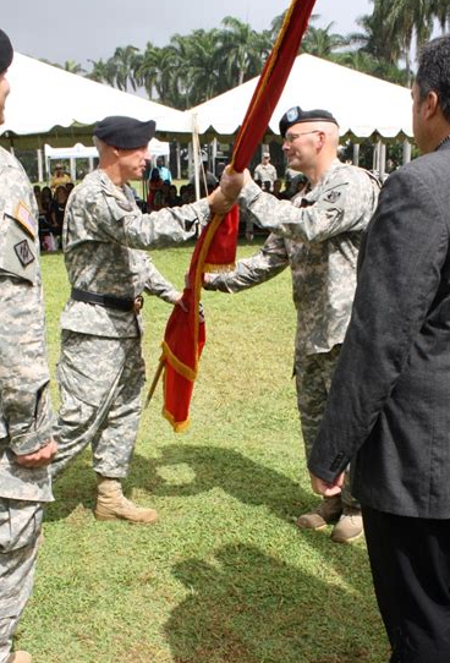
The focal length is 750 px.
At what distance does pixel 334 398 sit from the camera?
211 centimetres

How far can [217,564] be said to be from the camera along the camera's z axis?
381 centimetres

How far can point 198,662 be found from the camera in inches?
120

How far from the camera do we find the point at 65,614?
341 cm

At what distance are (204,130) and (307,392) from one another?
41.6 ft

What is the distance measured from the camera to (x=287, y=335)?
8.51 meters

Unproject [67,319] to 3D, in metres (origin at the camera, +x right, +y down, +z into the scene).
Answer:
(-0.83, -0.06, 4.00)

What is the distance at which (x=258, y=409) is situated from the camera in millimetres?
6210

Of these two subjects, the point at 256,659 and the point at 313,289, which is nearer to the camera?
the point at 256,659

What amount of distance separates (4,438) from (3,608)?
62 cm

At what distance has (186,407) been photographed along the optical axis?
13.6 feet

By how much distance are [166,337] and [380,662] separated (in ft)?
6.68

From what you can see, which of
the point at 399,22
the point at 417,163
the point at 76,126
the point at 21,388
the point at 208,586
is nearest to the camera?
the point at 417,163

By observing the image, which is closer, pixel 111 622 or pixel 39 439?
pixel 39 439

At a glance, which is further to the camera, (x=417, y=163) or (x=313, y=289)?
(x=313, y=289)

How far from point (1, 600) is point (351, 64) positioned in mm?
59705

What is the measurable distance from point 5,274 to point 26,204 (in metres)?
0.23

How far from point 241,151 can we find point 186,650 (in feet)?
7.09

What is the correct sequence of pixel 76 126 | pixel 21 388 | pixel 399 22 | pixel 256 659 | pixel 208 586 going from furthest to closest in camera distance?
pixel 399 22, pixel 76 126, pixel 208 586, pixel 256 659, pixel 21 388

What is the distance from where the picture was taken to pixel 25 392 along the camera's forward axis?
93.0 inches

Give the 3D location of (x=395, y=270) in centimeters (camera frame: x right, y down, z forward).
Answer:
(44, -16, 194)

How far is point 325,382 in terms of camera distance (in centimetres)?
400

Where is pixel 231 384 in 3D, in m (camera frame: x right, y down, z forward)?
(0.06, 0.49, 6.83)
